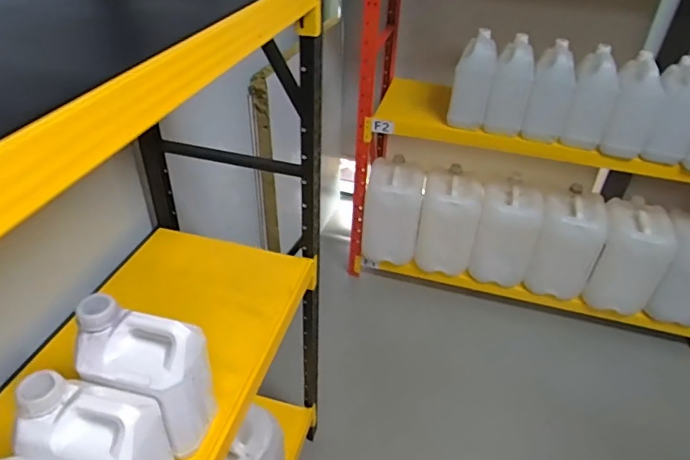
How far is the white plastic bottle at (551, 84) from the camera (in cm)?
163.1
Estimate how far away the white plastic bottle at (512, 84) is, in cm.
165.9
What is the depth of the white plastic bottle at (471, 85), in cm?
167.7
